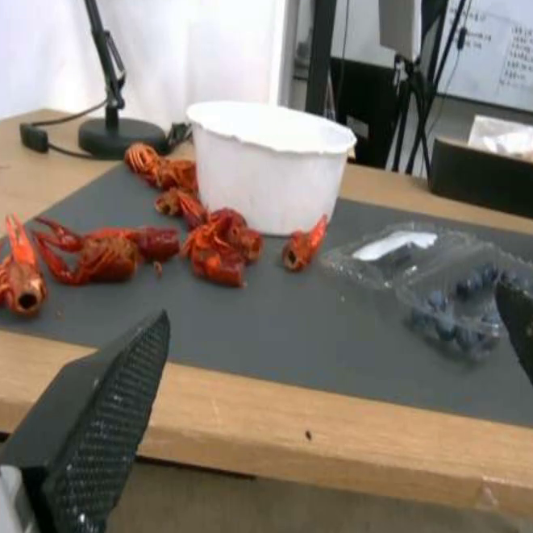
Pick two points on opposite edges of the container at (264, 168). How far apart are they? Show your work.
Physical size ≈ 18.0 cm
Opposite edges: (196, 151), (339, 187)
Size in the image = √((339 - 196)² + (187 - 151)²) = 147 px
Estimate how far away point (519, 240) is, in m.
0.616
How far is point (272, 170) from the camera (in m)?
0.444
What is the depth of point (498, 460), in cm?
25.5
